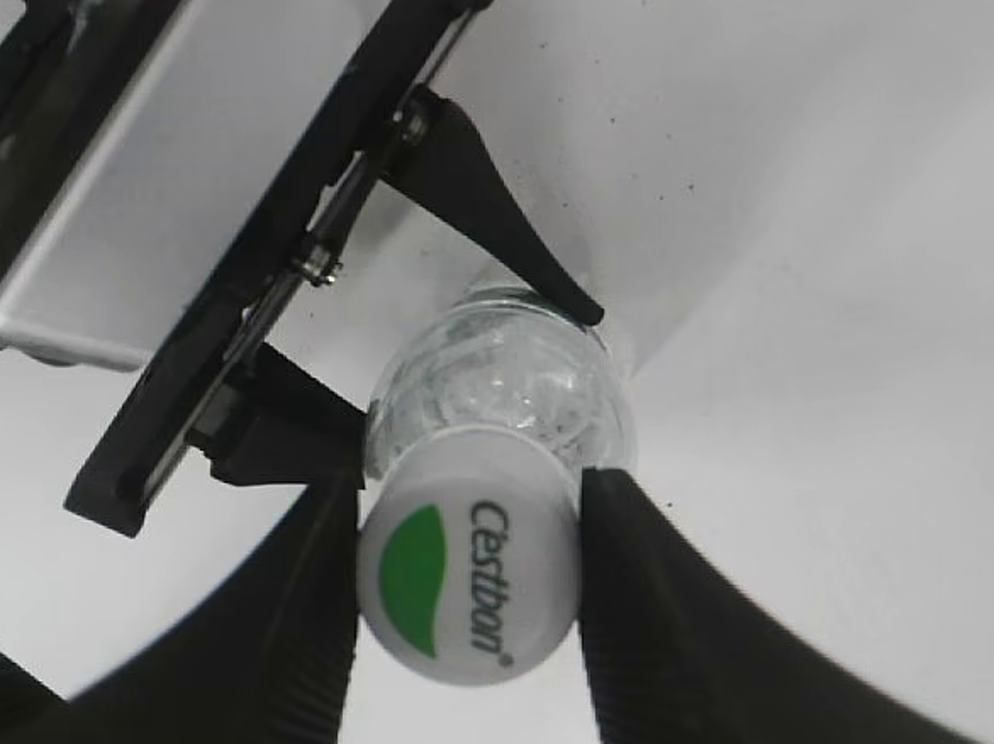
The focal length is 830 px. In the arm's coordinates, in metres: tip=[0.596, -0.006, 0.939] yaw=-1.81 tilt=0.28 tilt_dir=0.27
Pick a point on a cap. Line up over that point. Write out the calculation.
Cap: at (469, 577)
Where the gripper would land: (472, 533)
Gap right in the image ~ 0.001 m
Gap up in the image ~ -0.002 m
Image right, in the arm's axes = (cos(yaw), sin(yaw)) = (cos(-1.81), sin(-1.81)) = (-0.237, -0.972)
Image up, in the arm's axes = (-sin(yaw), cos(yaw)) = (0.972, -0.237)
Move = gap right * image right + gap up * image up = 0.001 * (-0.237, -0.972) + (-0.002) * (0.972, -0.237) = (-0.002, 0.000) m
Target = tip + move = (0.596, -0.006) + (-0.002, 0.000) = (0.594, -0.006) m
Distance to move = sqrt((-0.002)**2 + 0.000**2) = 0.002 m
Lined up to begin with (within 0.02 m)? 0.002 < 0.02, so yes
